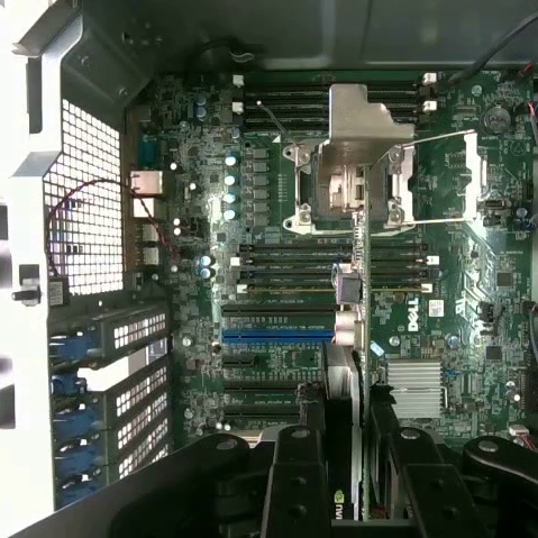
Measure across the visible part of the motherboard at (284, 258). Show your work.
Physical size: about 30.0 cm
Endpoints: (140, 258), (530, 259)
Size in the image = sqrt((530 - 140)^2 + (259 - 258)^2) = 390 px
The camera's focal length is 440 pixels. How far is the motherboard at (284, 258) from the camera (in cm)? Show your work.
Depth = focal length * physical size / size in the image = 440 * 30.0 / 390 = 33.8 cm
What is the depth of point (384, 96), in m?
0.338
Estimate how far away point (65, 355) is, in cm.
22.9
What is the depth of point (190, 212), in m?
0.348
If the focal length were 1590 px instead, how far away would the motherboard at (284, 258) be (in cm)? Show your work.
Depth = focal length * physical size / size in the image = 1590 * 30.0 / 390 = 122.3 cm
